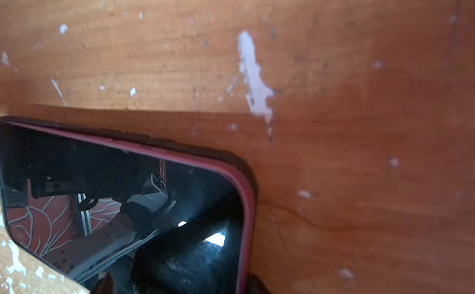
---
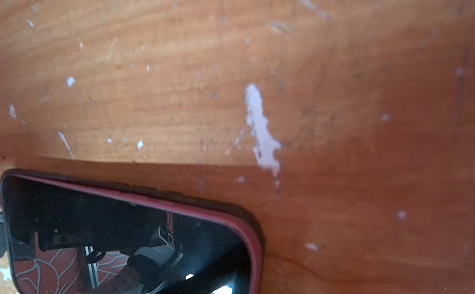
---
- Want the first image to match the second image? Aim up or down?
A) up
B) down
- A
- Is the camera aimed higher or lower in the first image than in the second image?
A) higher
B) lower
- B
